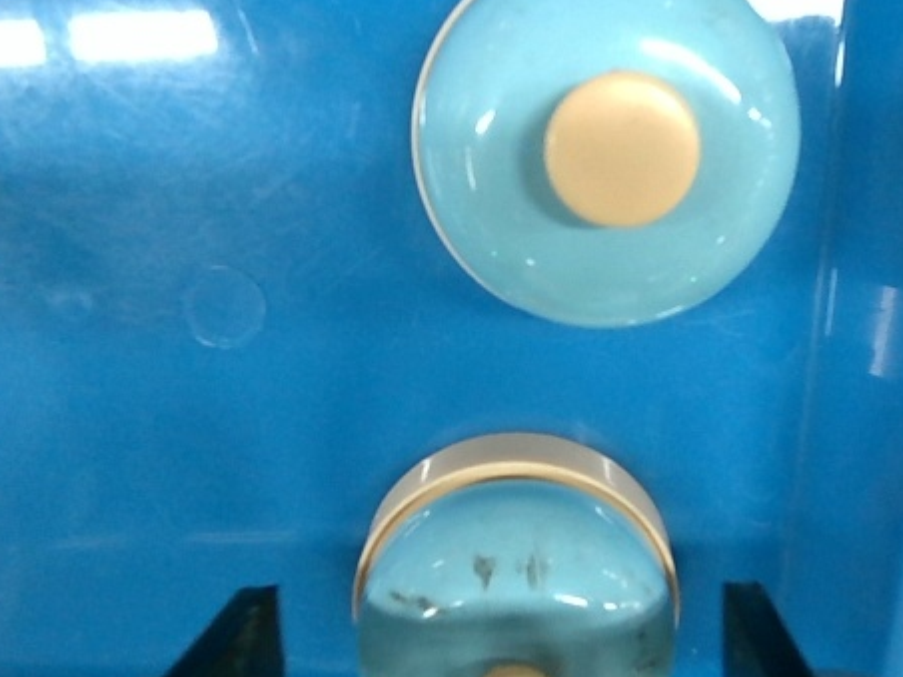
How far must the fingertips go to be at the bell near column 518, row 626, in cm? approx. 4.3 cm
